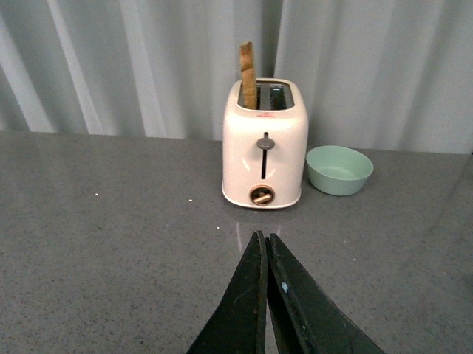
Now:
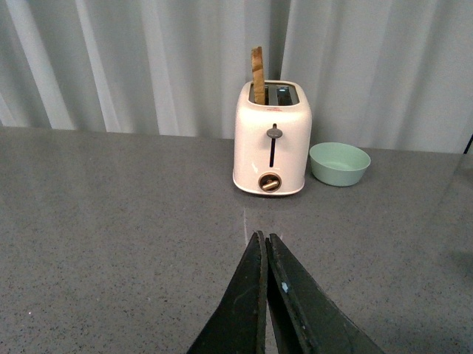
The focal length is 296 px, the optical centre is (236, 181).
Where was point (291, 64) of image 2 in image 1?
[286, 60]
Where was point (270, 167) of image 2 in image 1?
[262, 179]
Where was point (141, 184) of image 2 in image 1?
[122, 196]
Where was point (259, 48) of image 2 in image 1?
[249, 44]
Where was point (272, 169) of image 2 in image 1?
[264, 182]
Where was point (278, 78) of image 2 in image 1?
[272, 75]
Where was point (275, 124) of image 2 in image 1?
[266, 132]
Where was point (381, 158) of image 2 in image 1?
[384, 162]
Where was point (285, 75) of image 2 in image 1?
[279, 71]
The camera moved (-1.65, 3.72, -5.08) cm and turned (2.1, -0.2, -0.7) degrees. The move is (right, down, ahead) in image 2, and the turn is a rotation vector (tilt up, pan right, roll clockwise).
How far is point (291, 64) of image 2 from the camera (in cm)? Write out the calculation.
Match in image 1: (286, 60)
Lens distortion: small
Corrected for the turn = (286, 60) rotated by (-2.1, 0.2, 0.7) degrees = (288, 73)
Parallax in y = 73 - 64 = 9 px, too small to triangulate
Depth by eye ≈ 64.0 cm
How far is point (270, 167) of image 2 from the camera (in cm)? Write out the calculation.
Match in image 1: (262, 179)
Lens distortion: small
Corrected for the turn = (262, 179) rotated by (-2.1, 0.2, 0.7) degrees = (263, 190)
Parallax in y = 190 - 167 = 23 px
Pixels from centre = 190 - 181 = 9 px
Depth = (focal length × move down - pixels from centre × move ahead) / parallax = (296 × 3.72 - 9 × (-5.08)) / 23 = (1101.12 - (-45.72)) / 23 = 1146.84 / 23 = 49.9 cm
